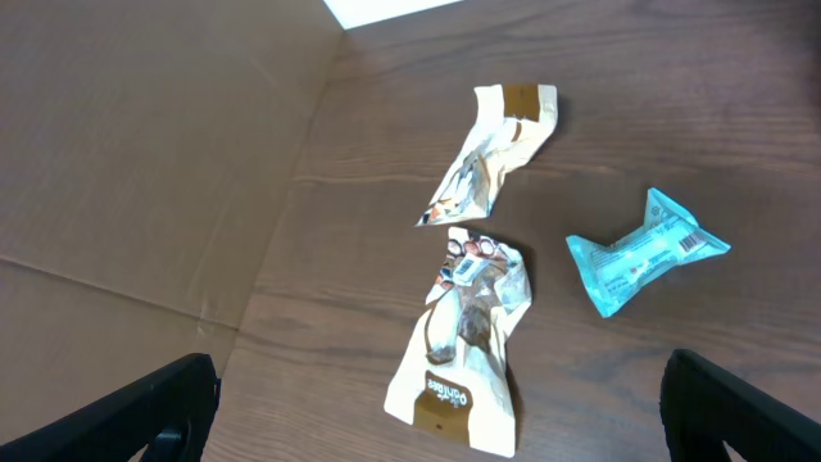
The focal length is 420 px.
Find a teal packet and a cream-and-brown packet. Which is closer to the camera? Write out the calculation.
Teal packet: pixel (668, 244), depth ≈ 37.7 cm
Cream-and-brown packet: pixel (449, 393), depth ≈ 42.1 cm
Comparison: 37.7 < 42.1
Closer: teal packet
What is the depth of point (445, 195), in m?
0.513
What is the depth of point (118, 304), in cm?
48.3
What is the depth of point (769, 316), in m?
0.355
